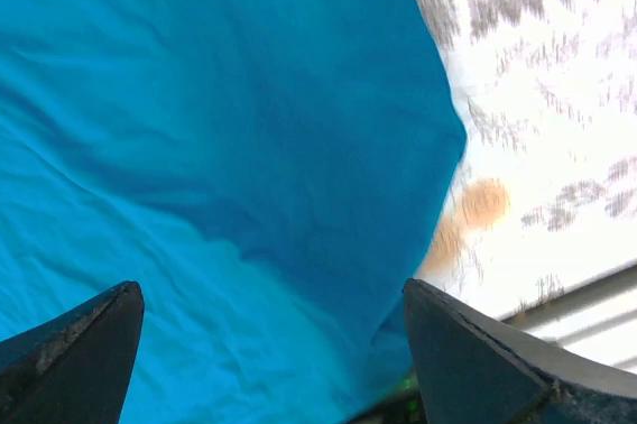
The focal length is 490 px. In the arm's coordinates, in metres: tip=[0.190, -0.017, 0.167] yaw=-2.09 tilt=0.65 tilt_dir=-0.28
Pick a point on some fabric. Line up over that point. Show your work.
Fabric: pixel (165, 121)
Going straight down, the gripper lands at: (320, 199)
Error right in the image: about -0.099 m
Error up in the image: about 0.046 m
Image right, in the arm's axes = (cos(yaw), sin(yaw)) = (cos(-2.09), sin(-2.09)) = (-0.496, -0.868)
Image up, in the arm's axes = (-sin(yaw), cos(yaw)) = (0.868, -0.496)
Move = error right * image right + error up * image up = -0.099 * (-0.496, -0.868) + 0.046 * (0.868, -0.496) = (0.089, 0.063) m
New position = tip + move = (0.190, -0.017) + (0.089, 0.063) = (0.279, 0.046) m
Length of the move = sqrt(0.089^2 + 0.063^2) = 0.109 m
Lined up to begin with (within 0.02 m)? 0.109 >= 0.02, so no
